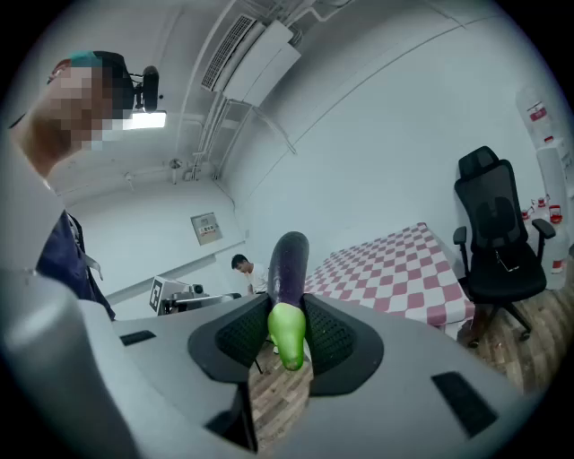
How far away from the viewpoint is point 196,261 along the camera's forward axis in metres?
2.11

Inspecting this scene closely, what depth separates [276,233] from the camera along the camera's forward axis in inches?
84.73

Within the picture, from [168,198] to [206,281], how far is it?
67.61 inches

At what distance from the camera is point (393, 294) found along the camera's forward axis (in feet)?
1.49

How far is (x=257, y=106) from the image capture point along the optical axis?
1.36 meters

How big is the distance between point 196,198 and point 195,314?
299.9 centimetres

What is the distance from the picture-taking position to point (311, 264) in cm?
184.7

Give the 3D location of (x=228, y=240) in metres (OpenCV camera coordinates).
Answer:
(-1.183, 0.268, 2.588)

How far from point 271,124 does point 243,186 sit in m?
1.21

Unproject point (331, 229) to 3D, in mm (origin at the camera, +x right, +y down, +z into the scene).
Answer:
(510, 29, 1517)

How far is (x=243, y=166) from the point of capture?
226.5cm

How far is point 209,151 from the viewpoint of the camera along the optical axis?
6.727 ft

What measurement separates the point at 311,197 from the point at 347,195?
43.1 cm

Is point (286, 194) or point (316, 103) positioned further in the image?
point (286, 194)

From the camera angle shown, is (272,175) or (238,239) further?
(238,239)

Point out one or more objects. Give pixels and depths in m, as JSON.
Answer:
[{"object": "eggplant", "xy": [290, 264], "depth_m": 0.119}]

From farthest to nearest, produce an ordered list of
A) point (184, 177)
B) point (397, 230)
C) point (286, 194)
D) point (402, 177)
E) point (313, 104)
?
point (184, 177) → point (286, 194) → point (313, 104) → point (397, 230) → point (402, 177)

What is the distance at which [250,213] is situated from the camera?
2.48m
